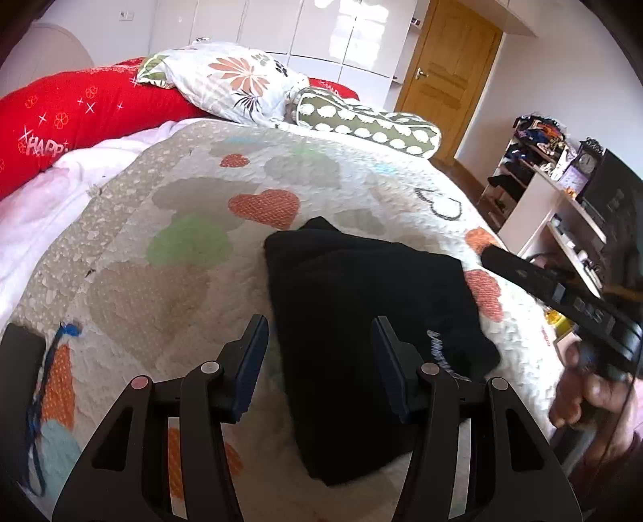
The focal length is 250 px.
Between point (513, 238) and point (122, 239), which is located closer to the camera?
point (122, 239)

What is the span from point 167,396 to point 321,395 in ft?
0.325

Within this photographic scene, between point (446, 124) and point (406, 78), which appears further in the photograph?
point (446, 124)

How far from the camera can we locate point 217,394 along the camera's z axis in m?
0.067

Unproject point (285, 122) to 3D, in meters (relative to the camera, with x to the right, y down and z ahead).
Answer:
(-0.086, -0.355, 0.556)

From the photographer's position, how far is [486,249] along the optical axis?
0.149m

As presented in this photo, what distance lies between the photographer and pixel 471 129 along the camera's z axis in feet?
7.661

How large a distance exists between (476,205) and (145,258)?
96.35 inches

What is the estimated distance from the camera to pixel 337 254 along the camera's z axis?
21.0cm

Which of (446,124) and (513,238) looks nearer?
(513,238)

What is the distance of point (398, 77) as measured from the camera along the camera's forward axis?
2000mm

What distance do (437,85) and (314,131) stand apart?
2616 mm

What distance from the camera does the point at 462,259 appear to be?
309 mm

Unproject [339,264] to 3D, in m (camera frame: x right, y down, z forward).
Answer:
(0.017, 0.002, 0.204)

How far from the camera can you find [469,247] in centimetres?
33.3

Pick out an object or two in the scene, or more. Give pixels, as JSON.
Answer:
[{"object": "shelves", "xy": [535, 192]}]

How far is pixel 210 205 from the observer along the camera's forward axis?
0.282 meters

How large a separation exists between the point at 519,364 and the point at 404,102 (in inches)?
113.41
